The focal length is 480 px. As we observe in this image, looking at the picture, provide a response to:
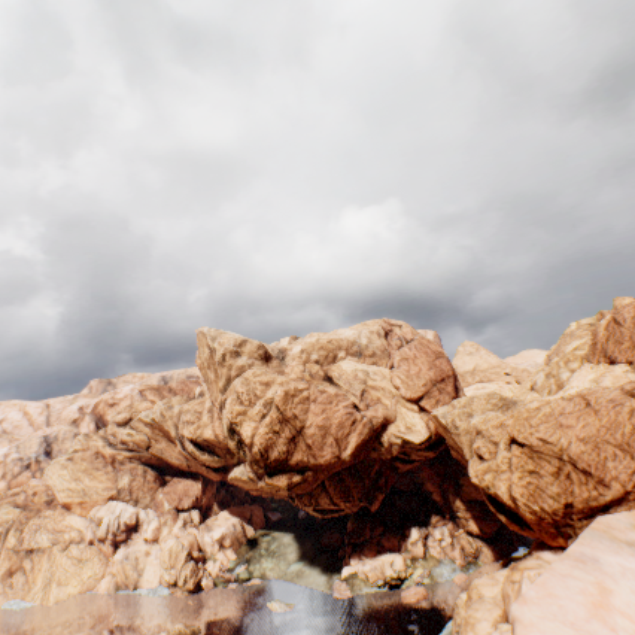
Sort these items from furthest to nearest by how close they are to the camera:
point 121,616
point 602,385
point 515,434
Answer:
point 121,616 → point 602,385 → point 515,434

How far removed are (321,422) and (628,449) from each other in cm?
3732

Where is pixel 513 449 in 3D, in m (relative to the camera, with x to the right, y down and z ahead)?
(21.21, 14.43, 57.09)

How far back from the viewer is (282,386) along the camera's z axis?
253 feet

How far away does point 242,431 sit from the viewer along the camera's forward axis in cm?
7318

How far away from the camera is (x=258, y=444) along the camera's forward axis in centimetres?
7197

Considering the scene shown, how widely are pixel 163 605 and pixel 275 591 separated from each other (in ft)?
61.2

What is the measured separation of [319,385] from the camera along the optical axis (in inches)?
3170

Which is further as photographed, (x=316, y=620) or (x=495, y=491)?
(x=316, y=620)

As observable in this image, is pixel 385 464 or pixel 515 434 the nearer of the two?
pixel 515 434

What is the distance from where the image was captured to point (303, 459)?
7323 centimetres

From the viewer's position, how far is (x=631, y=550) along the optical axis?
5.57 metres

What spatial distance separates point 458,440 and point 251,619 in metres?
40.5

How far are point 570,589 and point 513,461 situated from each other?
56.3 meters

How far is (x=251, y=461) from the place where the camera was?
75742mm

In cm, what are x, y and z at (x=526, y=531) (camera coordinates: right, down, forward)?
(2297, 2379, 5910)

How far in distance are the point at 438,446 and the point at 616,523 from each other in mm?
83031

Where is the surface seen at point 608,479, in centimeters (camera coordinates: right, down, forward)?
(2775, 1545, 5118)

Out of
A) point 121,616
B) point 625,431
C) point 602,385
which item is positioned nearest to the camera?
point 625,431

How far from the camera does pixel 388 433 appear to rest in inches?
3133

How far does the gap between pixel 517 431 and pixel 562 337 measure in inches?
1263

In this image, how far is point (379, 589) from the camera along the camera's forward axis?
81591 mm

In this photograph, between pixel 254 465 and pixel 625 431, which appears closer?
pixel 625 431
